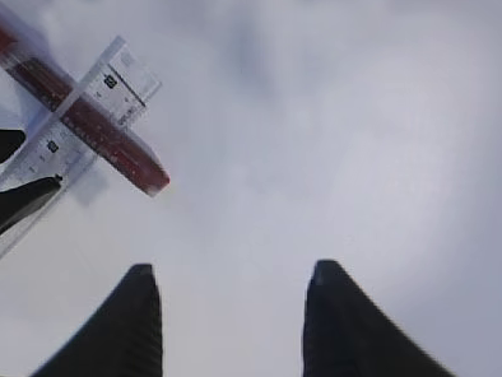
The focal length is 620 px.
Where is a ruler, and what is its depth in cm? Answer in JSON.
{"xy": [122, 87], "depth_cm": 28.9}
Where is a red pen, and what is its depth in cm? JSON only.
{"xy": [18, 61], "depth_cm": 29.2}
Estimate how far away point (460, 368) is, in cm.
27.6
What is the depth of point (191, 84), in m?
0.278
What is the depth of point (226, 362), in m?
0.315
